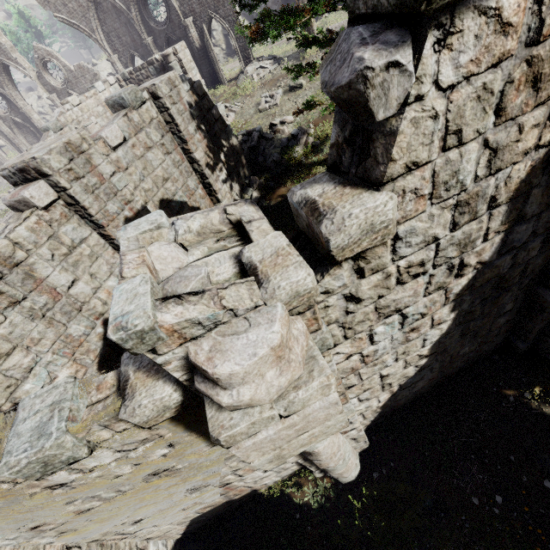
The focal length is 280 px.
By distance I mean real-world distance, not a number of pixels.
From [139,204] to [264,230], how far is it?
5.66 m

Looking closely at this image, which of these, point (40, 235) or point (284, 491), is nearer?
point (40, 235)

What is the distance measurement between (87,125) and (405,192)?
62.1 feet

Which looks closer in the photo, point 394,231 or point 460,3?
point 460,3

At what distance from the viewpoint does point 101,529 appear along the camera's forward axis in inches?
175

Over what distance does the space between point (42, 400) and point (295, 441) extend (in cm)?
267

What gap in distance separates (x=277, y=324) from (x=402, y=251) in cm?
160

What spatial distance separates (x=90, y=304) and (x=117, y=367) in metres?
1.68

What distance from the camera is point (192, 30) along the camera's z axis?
20.1m

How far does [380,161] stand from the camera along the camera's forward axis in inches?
81.8

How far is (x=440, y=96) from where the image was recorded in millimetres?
1862

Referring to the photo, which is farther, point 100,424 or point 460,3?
point 100,424

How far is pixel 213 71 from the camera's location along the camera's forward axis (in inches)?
867

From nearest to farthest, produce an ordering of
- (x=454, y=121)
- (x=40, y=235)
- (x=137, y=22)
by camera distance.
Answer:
(x=454, y=121) < (x=40, y=235) < (x=137, y=22)

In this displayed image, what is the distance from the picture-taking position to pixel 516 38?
5.93ft

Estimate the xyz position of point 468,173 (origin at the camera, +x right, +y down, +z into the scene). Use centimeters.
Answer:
(169, -89, 240)

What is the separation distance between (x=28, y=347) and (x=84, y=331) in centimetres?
100

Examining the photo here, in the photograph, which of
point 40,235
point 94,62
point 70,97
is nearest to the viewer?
point 40,235

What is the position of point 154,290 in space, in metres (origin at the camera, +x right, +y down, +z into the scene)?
(-0.88, 0.11, 2.00)

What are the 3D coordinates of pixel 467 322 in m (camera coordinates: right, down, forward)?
(3.14, 0.78, 4.49)

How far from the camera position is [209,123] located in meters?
10.6

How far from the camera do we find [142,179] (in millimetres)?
7512

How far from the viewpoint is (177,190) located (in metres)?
8.77
